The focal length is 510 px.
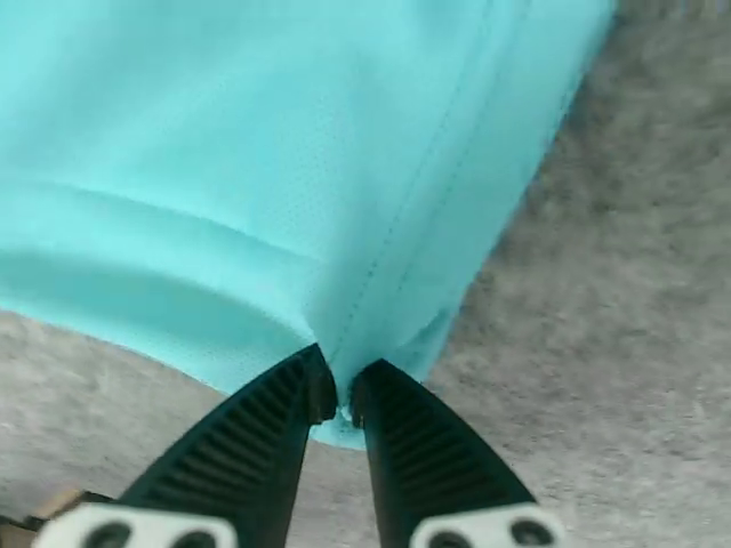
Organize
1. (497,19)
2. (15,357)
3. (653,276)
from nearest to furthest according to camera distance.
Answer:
(497,19), (653,276), (15,357)

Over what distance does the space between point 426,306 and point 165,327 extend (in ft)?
0.271

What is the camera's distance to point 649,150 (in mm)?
118

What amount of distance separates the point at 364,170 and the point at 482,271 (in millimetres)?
42

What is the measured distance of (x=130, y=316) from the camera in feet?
0.532

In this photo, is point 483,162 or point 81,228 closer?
point 483,162

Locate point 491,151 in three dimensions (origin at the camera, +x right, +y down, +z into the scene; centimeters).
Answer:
(2.7, -2.9, 12.0)

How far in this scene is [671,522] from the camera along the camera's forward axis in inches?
7.84

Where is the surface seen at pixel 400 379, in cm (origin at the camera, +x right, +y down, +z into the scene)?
(0.5, 2.4, 12.0)

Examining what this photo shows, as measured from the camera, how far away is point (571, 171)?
0.405ft

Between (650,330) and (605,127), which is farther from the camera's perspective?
(650,330)

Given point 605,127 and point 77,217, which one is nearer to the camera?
point 605,127

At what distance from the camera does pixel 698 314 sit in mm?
142

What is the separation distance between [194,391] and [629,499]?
168mm

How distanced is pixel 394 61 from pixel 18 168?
10.6 centimetres

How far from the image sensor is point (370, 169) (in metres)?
0.126

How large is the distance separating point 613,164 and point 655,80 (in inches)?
0.77

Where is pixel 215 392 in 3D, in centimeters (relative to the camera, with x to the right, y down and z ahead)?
(-6.0, 4.4, 19.1)

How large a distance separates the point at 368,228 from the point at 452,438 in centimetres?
5.9

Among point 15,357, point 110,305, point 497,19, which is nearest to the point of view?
point 497,19

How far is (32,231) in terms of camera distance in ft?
0.493

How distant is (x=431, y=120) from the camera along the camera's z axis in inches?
4.63

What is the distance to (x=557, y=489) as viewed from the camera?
7.73 inches
